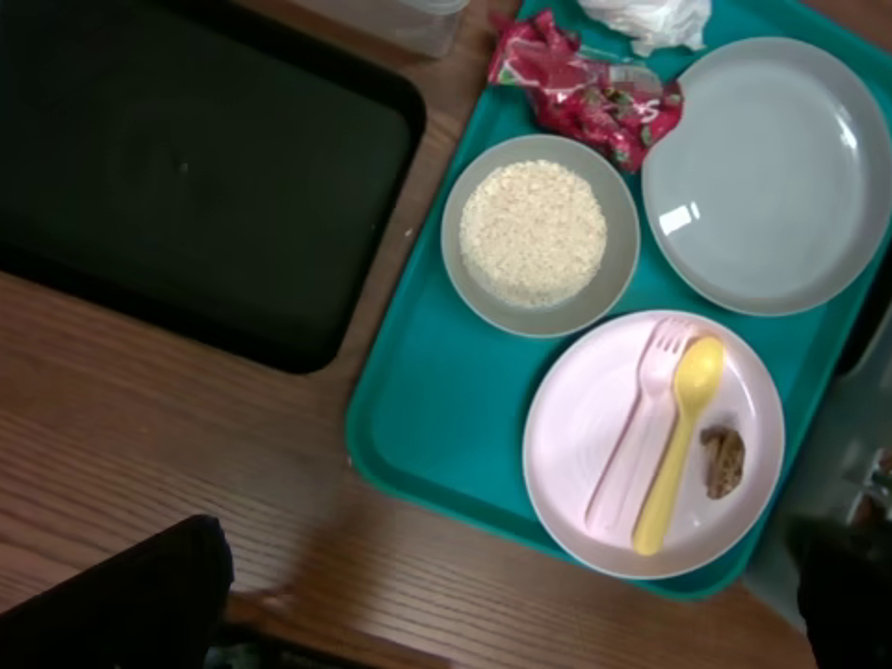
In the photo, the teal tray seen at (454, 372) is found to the left of the gripper.
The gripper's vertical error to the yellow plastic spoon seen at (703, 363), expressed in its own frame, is 0.13 meters down.
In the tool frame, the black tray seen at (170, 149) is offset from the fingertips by 0.21 meters left, 0.01 meters up and 0.31 meters forward.
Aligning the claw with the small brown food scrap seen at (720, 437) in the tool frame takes 0.14 meters right and 0.18 meters down.
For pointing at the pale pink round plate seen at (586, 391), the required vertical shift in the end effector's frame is down.
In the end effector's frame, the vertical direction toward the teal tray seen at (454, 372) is down.
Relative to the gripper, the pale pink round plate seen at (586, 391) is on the right.
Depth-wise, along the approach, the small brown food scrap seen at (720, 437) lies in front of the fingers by 0.28 meters.
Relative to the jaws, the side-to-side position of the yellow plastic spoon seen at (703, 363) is 0.13 meters right.
